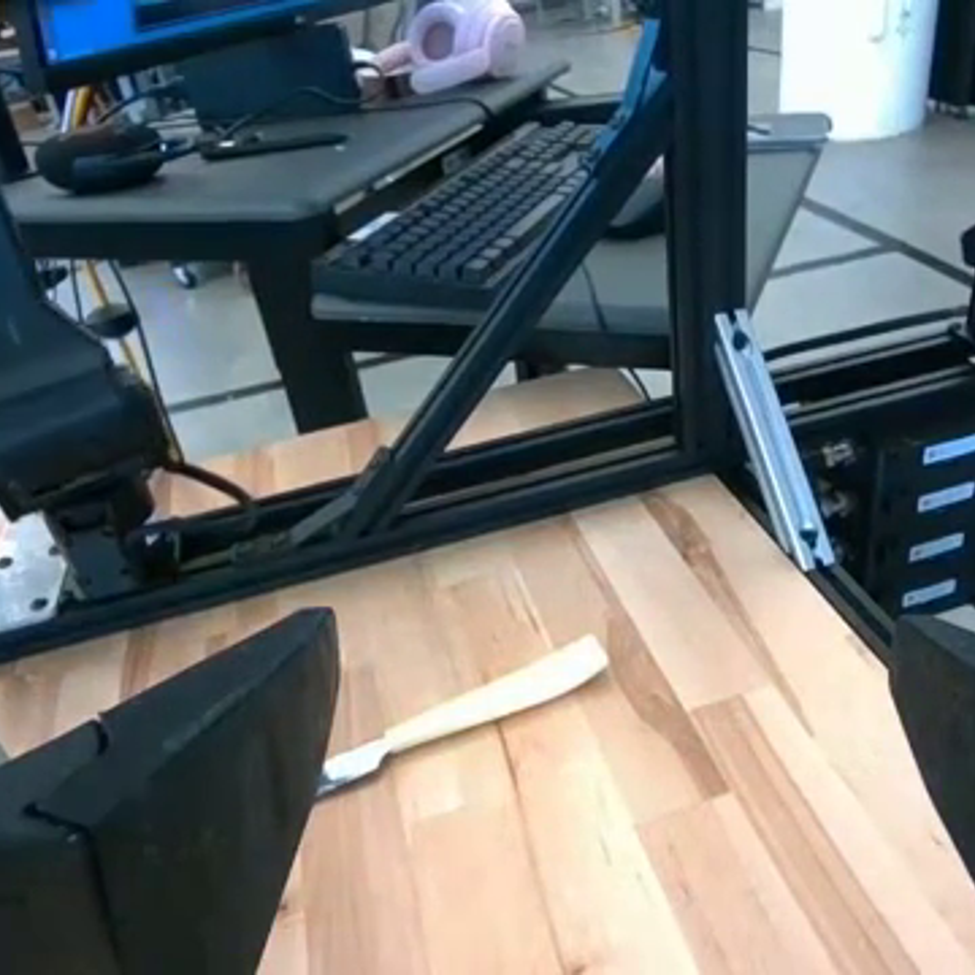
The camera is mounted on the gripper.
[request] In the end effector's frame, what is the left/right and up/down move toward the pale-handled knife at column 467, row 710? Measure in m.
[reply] 0.044 metres left; 0.177 metres down
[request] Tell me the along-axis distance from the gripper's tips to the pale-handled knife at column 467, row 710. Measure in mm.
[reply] 251 millimetres
